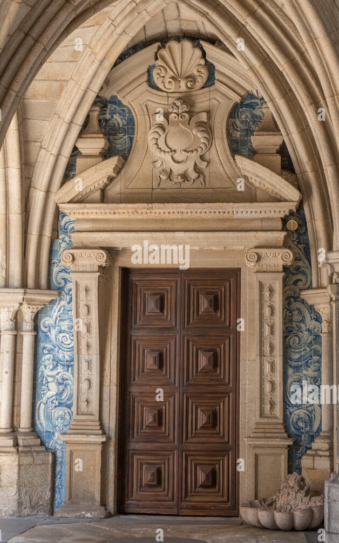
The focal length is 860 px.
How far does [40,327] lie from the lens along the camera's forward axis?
7133 millimetres

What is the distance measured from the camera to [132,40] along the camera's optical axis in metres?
7.19

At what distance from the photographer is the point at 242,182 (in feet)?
22.6

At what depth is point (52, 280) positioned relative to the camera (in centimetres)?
718

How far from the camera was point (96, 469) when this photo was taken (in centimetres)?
677

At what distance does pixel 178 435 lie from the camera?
6956 millimetres

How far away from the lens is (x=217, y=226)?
6786 millimetres

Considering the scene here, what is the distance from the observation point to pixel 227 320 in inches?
276

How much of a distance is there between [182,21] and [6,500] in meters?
4.08

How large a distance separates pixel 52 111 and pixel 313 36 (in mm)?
2726

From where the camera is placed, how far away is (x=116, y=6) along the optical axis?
649 cm

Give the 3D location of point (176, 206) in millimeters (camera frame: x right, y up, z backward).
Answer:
(57, 509, -6757)

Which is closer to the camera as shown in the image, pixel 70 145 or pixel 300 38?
pixel 300 38

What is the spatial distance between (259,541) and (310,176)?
271 cm

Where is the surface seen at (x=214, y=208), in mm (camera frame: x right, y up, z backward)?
(348, 489, -6717)

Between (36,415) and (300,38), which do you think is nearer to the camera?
(300,38)

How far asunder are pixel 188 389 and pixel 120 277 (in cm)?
107

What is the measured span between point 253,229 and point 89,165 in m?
1.48

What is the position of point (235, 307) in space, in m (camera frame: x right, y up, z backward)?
(0.54, -0.29, -7.00)

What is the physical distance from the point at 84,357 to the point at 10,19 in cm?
293
